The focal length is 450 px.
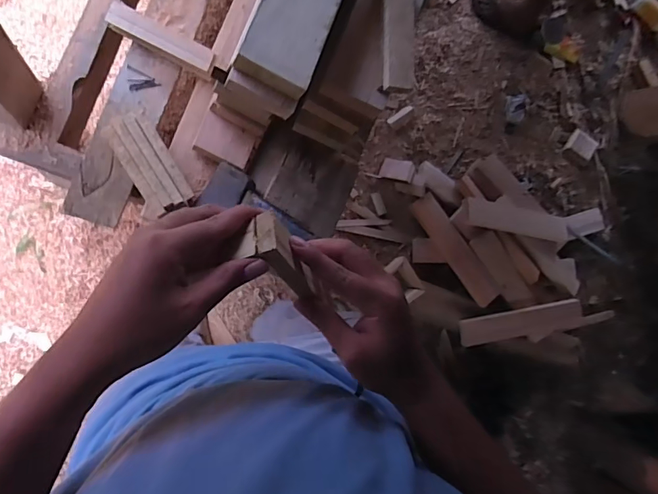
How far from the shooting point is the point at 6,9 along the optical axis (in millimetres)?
1218

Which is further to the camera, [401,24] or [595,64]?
[595,64]

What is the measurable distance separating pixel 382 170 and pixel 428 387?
3.765 ft

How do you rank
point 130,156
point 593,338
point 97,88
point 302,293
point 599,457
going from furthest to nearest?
point 593,338 > point 599,457 > point 97,88 > point 130,156 > point 302,293

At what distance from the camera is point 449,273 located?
1499mm

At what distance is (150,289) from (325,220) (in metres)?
0.40

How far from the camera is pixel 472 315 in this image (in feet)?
4.86

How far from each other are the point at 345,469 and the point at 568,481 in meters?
1.64

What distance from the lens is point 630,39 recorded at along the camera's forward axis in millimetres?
1773

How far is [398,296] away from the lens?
1.244 ft

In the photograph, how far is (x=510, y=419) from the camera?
1.57 m

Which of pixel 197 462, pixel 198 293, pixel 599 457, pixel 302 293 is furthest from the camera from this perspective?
pixel 599 457

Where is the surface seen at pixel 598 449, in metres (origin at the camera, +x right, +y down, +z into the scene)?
(0.837, 0.634, 1.510)

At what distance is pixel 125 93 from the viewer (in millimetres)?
617

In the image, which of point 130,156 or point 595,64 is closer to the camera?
point 130,156

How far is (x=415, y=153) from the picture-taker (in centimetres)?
153.3

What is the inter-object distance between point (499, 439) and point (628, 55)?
145.4 cm

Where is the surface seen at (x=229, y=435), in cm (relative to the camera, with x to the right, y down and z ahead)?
(-7.1, 13.4, 31.8)

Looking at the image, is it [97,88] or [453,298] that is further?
[453,298]

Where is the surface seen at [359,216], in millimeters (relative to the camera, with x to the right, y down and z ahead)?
(92, -97, 1433)

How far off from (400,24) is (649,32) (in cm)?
178.0

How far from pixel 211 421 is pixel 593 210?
1.70 meters

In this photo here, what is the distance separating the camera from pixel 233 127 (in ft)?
2.09
